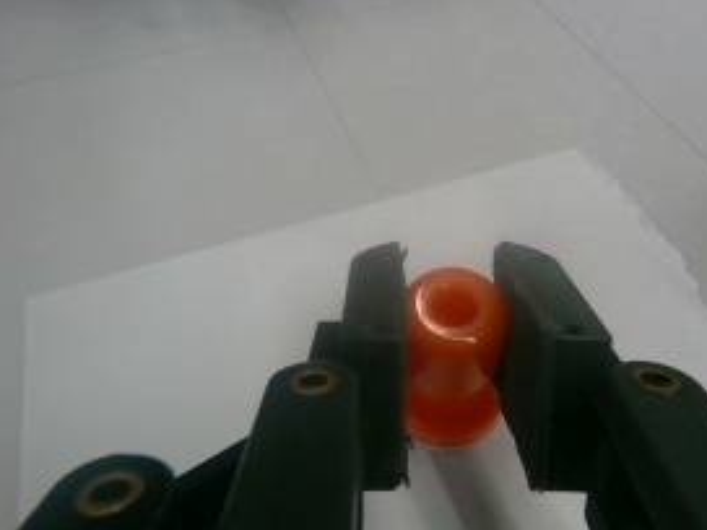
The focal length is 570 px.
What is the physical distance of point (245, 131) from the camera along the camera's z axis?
173 mm

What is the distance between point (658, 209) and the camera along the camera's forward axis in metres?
0.14

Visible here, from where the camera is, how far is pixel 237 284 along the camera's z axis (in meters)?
0.14

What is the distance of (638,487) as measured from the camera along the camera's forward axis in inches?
2.25

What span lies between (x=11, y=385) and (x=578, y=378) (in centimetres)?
11.6

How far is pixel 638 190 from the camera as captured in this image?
148mm

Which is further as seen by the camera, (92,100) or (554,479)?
(92,100)

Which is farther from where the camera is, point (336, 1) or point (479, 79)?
point (336, 1)

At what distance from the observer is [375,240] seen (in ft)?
0.47

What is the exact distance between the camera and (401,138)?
166 mm

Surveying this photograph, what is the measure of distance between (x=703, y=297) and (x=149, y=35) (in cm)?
19.7

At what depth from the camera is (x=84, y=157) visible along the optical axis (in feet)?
0.56

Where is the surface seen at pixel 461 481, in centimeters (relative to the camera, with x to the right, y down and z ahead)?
(2.1, 4.1, 10.6)

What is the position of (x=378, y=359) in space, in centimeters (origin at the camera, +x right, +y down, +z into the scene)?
(0.3, 1.3, 7.5)

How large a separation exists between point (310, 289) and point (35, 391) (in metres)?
0.06

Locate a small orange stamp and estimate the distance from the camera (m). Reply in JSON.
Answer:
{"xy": [453, 362], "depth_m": 0.089}

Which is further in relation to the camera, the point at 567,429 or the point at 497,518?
the point at 497,518

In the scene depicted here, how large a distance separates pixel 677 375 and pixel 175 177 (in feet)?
0.45
